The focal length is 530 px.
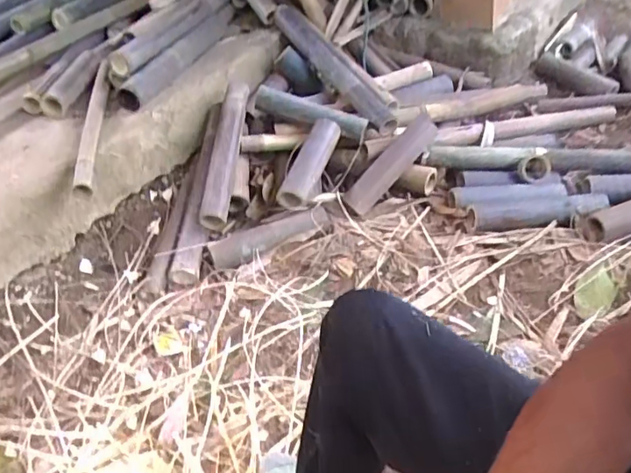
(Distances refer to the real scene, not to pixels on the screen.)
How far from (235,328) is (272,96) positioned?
0.738 metres

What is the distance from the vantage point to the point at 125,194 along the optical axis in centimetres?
144.3

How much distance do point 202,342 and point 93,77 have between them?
0.826 metres

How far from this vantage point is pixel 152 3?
1673 millimetres

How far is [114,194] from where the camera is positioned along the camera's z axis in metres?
1.395

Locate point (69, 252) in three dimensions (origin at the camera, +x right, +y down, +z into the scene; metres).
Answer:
(-0.610, 0.040, 1.318)

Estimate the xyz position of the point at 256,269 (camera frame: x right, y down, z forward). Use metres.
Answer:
(-0.149, 0.083, 1.334)

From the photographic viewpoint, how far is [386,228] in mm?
1447

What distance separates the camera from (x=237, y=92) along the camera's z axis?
1.548 metres

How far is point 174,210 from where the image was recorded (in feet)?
4.741

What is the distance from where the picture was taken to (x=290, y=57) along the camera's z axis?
1.828 metres

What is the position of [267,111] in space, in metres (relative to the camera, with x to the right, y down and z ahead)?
(-0.146, -0.381, 1.620)

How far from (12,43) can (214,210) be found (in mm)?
1011

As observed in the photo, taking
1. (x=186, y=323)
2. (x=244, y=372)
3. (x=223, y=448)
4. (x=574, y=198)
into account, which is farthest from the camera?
(x=574, y=198)

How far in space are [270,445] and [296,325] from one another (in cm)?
27.8

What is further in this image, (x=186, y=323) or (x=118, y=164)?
(x=118, y=164)

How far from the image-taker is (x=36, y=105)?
145.1cm

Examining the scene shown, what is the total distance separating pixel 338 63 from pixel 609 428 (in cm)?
155.1

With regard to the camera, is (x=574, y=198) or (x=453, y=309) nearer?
(x=453, y=309)

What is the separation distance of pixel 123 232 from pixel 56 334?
0.321 metres

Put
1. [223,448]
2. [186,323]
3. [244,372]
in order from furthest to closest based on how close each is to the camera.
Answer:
[186,323] → [244,372] → [223,448]

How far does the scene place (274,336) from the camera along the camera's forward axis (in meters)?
1.168
